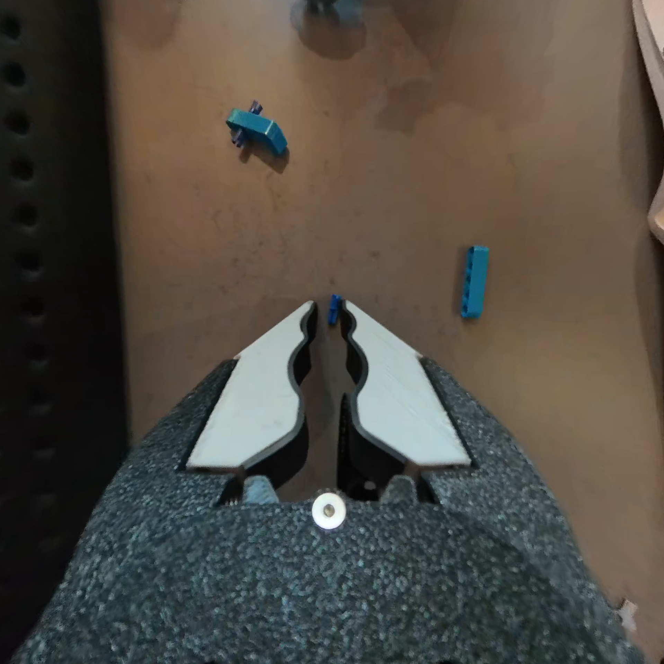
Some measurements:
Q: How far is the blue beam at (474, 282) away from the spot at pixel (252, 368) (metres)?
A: 0.13 metres
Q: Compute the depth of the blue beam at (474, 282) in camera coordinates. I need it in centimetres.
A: 15 centimetres
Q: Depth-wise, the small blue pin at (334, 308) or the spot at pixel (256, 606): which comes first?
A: the spot at pixel (256, 606)
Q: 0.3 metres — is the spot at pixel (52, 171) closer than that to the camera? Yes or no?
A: yes
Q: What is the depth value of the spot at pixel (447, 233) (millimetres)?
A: 157 millimetres
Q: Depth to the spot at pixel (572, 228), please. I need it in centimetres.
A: 16 centimetres
